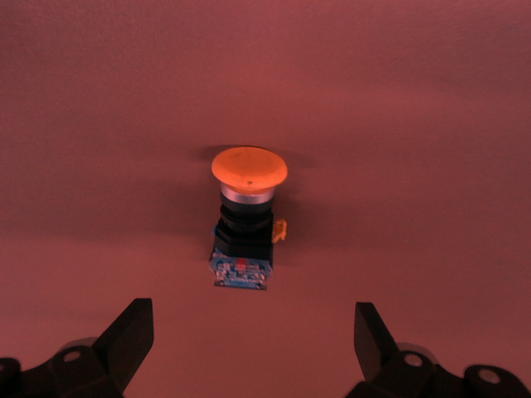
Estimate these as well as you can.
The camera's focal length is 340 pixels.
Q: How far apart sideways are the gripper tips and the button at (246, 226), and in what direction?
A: Left 0.5 cm
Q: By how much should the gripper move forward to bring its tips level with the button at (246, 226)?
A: 2.4 cm
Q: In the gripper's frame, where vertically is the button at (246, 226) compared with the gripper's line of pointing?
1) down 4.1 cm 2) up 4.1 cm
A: 2) up 4.1 cm
